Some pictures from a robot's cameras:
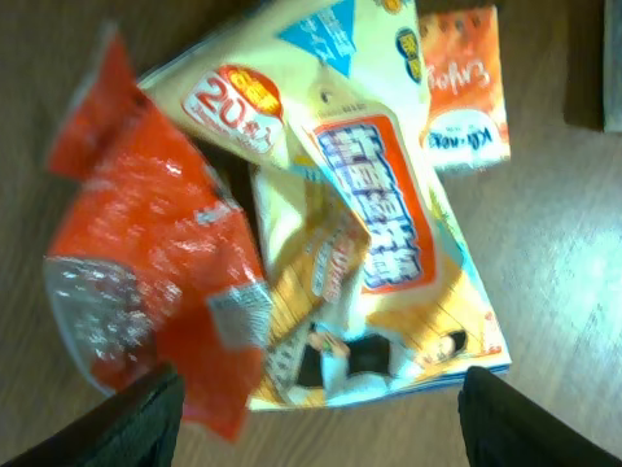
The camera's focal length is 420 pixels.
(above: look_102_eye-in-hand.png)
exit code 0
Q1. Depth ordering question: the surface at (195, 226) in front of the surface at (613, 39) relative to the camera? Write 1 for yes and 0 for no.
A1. 1

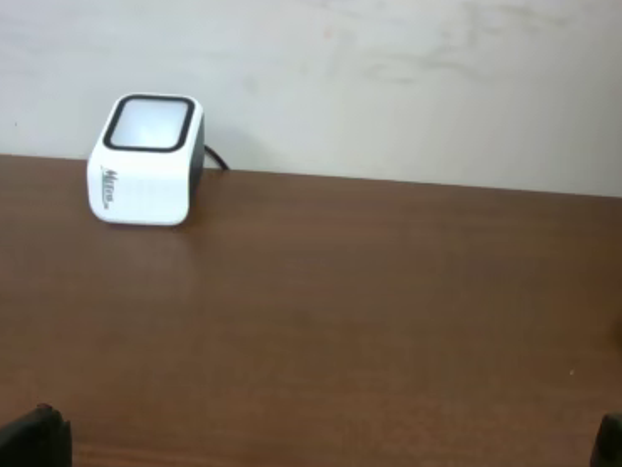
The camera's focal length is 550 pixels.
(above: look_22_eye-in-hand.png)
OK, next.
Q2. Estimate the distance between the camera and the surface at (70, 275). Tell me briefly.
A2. Somewhere near 43.3 centimetres.

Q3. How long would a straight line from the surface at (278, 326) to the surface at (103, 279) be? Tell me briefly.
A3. 14.8 centimetres

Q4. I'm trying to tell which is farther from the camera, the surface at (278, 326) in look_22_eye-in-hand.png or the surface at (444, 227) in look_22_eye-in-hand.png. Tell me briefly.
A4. The surface at (444, 227) in look_22_eye-in-hand.png, I'd say.

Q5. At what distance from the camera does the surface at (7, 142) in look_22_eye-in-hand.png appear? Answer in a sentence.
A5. The camera is 63.6 centimetres from the surface at (7, 142) in look_22_eye-in-hand.png.

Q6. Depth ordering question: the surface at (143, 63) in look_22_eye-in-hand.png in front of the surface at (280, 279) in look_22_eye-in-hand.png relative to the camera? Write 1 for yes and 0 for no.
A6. 0

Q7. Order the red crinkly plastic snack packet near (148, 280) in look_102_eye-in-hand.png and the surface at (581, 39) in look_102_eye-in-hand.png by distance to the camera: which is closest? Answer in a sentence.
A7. I'd say the red crinkly plastic snack packet near (148, 280) in look_102_eye-in-hand.png.

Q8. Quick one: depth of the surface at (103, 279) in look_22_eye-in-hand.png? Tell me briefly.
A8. Close to 42.8 centimetres.

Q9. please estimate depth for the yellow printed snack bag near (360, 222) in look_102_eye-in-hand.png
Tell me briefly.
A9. 18.0 centimetres, roughly.

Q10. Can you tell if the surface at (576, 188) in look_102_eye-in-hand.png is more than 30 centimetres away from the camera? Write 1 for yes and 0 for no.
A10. 0

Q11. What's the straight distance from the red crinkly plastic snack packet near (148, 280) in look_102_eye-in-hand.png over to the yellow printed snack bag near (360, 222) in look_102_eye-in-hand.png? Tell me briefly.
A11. My estimate is 8.9 centimetres.

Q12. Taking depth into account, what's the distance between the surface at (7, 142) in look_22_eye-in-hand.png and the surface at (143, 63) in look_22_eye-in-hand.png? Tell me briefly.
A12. About 19.5 centimetres, straight-line.

